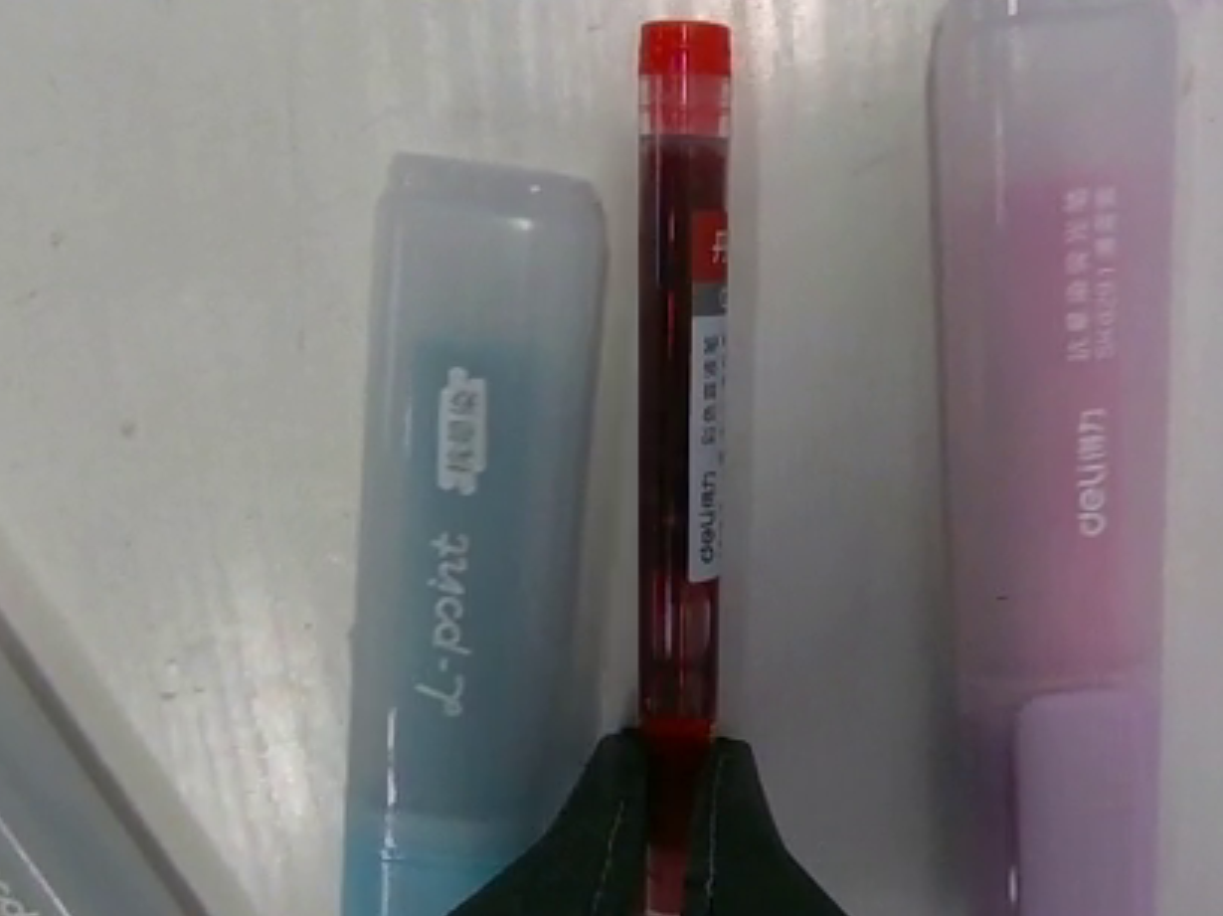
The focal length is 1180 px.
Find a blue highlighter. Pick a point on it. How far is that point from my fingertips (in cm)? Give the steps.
Where the fingertips would meet: at (678, 766), depth: about 14.9 cm
Blue highlighter: at (490, 264), depth: about 12.5 cm
Ahead = object depth - fingertip depth = 12.5 - 14.9 = -2.4 cm
Right of the fingertips: about -1.9 cm
Down from the fingertips: about -5.7 cm
Total distance = sqrt(ahead^2 + right^2 + down^2) = sqrt((-2.4)^2 + (-1.9)^2 + (-5.7)^2) = 6.5 cm
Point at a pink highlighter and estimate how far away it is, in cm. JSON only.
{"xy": [1051, 64], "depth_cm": 11.9}
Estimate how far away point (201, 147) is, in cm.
12.6
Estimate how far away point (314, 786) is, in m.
0.152
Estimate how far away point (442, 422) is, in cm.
12.8
